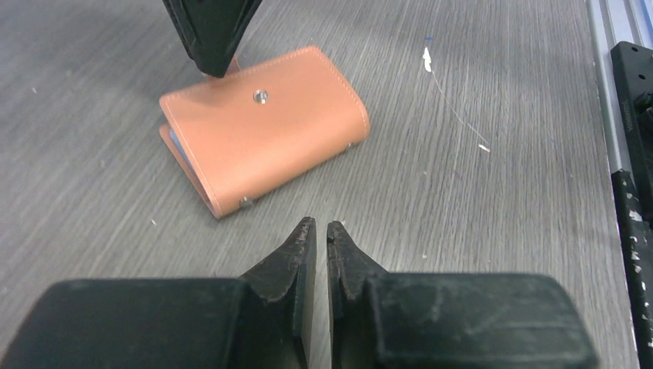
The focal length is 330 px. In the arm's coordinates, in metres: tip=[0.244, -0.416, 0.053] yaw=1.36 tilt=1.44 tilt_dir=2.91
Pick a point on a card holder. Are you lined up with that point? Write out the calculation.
Card holder: at (262, 122)
Where the gripper would land if lowered vertically: (313, 254)
Offset right in the image ≈ -0.033 m
Offset up in the image ≈ 0.065 m
Image right, in the arm's axes = (cos(yaw), sin(yaw)) = (cos(1.36), sin(1.36)) = (0.209, 0.978)
Image up, in the arm's axes = (-sin(yaw), cos(yaw)) = (-0.978, 0.209)
Move = offset right * image right + offset up * image up = -0.033 * (0.209, 0.978) + 0.065 * (-0.978, 0.209) = (-0.070, -0.019) m
Target = tip + move = (0.244, -0.416) + (-0.070, -0.019) = (0.174, -0.435) m
Distance to move = sqrt((-0.070)^2 + (-0.019)^2) = 0.073 m
Lined up (within 0.02 m)? 0.073 >= 0.02, so no
